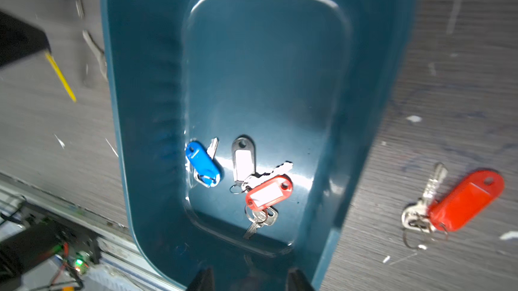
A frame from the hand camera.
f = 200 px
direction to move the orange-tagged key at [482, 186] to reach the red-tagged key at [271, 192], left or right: left
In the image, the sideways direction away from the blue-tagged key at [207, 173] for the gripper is right.
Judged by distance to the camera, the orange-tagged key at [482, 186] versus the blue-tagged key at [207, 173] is closer.
